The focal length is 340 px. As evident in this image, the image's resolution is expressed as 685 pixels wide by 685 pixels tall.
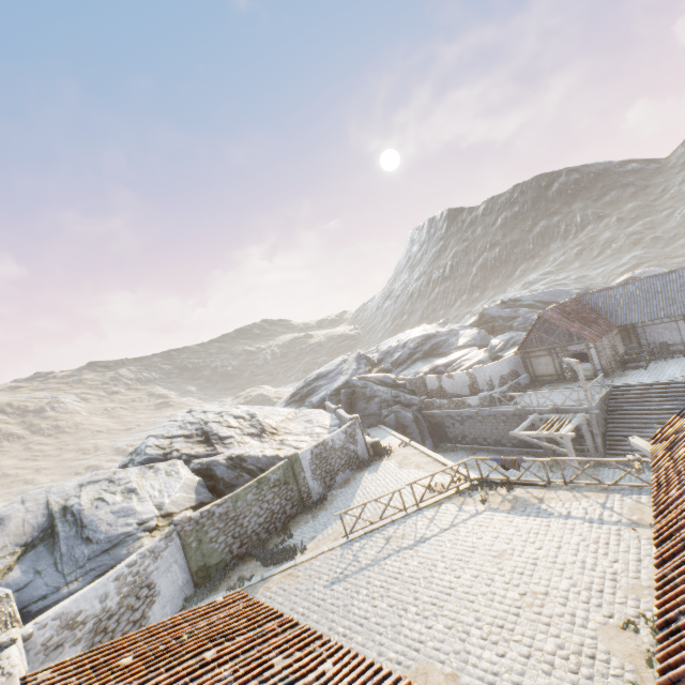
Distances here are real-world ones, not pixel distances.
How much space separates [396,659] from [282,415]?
26500 millimetres

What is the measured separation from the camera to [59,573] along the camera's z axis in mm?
13211

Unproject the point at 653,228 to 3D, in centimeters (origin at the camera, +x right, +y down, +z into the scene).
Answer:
(6865, -2517, 7562)

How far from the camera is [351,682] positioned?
17.5 feet

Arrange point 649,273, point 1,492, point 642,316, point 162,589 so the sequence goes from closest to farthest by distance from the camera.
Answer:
point 162,589
point 642,316
point 649,273
point 1,492

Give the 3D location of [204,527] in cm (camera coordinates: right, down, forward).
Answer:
(-621, 833, 1546)

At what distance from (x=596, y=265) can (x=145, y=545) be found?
9177 centimetres

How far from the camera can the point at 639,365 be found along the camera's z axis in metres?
24.8

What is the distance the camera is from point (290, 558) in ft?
48.7

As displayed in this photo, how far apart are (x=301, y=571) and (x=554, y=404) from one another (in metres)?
18.8

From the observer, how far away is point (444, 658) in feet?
28.4

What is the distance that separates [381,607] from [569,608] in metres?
5.29

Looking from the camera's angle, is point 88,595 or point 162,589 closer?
point 88,595

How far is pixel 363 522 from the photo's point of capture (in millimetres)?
16125

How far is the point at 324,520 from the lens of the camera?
57.3ft

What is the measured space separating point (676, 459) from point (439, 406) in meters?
23.1

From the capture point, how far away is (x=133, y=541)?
564 inches

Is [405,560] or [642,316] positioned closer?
[405,560]

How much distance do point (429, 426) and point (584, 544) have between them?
20.8m

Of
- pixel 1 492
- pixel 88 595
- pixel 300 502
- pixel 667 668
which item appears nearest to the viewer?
pixel 667 668

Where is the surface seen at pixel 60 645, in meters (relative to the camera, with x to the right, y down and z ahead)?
(-8.86, 9.53, 10.76)

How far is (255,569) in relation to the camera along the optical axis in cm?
1509
